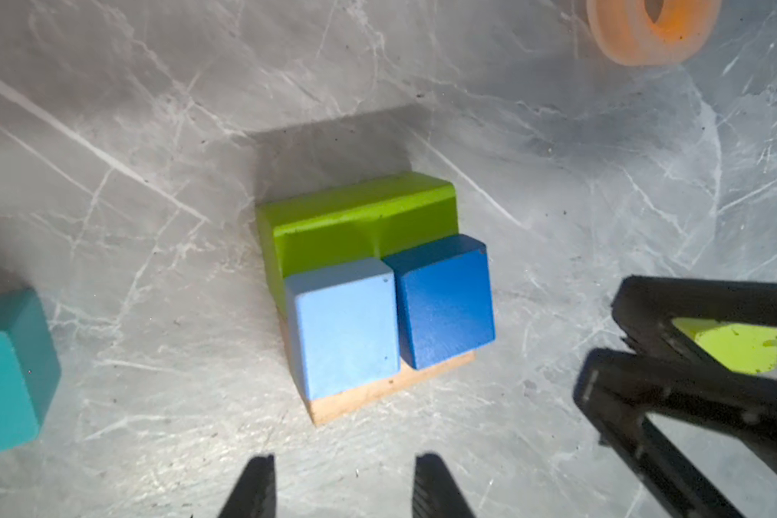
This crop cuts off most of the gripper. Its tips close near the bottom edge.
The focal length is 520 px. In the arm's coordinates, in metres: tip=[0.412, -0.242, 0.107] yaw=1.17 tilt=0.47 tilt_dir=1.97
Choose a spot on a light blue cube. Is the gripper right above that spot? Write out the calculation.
Light blue cube: pixel (342, 325)
Where the gripper would land: (252, 311)
Gap right in the image ~ 0.018 m
Gap up in the image ~ 0.010 m, after correcting for the viewing angle (in raw pixels, the point is below the landing spot)
Image right, in the arm's axes = (cos(yaw), sin(yaw)) = (cos(1.17), sin(1.17)) = (0.390, 0.921)
Image up, in the arm's axes = (-sin(yaw), cos(yaw)) = (-0.921, 0.390)
Move = gap right * image right + gap up * image up = 0.018 * (0.390, 0.921) + 0.010 * (-0.921, 0.390) = (-0.002, 0.020) m
New position = tip + move = (0.412, -0.242) + (-0.002, 0.020) = (0.410, -0.222) m
Length of the move = sqrt((-0.002)**2 + 0.020**2) = 0.02010 m
Lined up (within 0.02 m)? 0.02010 >= 0.02, so no
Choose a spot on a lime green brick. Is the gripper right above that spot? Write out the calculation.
Lime green brick: pixel (353, 218)
Where the gripper would land: (252, 311)
Gap right in the image ~ 0.025 m
Gap up in the image ~ 0.035 m
Image right, in the arm's axes = (cos(yaw), sin(yaw)) = (cos(1.17), sin(1.17)) = (0.390, 0.921)
Image up, in the arm's axes = (-sin(yaw), cos(yaw)) = (-0.921, 0.390)
Move = gap right * image right + gap up * image up = 0.025 * (0.390, 0.921) + 0.035 * (-0.921, 0.390) = (-0.022, 0.037) m
New position = tip + move = (0.412, -0.242) + (-0.022, 0.037) = (0.390, -0.205) m
Length of the move = sqrt((-0.022)**2 + 0.037**2) = 0.043 m
Lined up (within 0.02 m)? 0.043 >= 0.02, so no
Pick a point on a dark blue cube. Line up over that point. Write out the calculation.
Dark blue cube: pixel (446, 298)
Where the gripper would land: (252, 311)
Gap right in the image ~ 0.050 m
Gap up in the image ~ 0.013 m
Image right, in the arm's axes = (cos(yaw), sin(yaw)) = (cos(1.17), sin(1.17)) = (0.390, 0.921)
Image up, in the arm's axes = (-sin(yaw), cos(yaw)) = (-0.921, 0.390)
Move = gap right * image right + gap up * image up = 0.050 * (0.390, 0.921) + 0.013 * (-0.921, 0.390) = (0.008, 0.051) m
New position = tip + move = (0.412, -0.242) + (0.008, 0.051) = (0.420, -0.191) m
Length of the move = sqrt(0.008**2 + 0.051**2) = 0.052 m
Lined up to begin with (within 0.02 m)? 0.052 >= 0.02, so no
